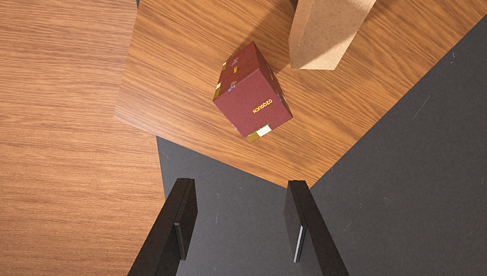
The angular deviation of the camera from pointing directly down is 33 degrees.
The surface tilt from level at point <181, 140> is 0 degrees.
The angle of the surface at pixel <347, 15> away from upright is 57 degrees.
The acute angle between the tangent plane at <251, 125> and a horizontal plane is 0 degrees.
